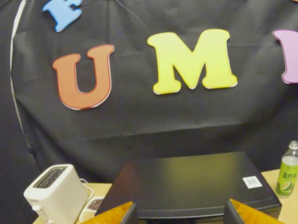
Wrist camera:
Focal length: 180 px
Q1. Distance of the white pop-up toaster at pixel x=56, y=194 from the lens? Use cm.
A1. I'd estimate 40.7 cm.

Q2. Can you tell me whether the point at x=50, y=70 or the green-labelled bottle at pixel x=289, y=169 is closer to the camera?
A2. Pretty sure it's the green-labelled bottle at pixel x=289, y=169.

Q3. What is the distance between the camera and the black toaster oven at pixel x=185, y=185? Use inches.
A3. 11.7 in or so.

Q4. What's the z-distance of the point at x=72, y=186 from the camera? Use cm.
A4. I'd estimate 49.0 cm.

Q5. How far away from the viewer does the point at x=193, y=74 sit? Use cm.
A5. 71.5 cm or so.

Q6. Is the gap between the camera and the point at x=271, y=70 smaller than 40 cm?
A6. No

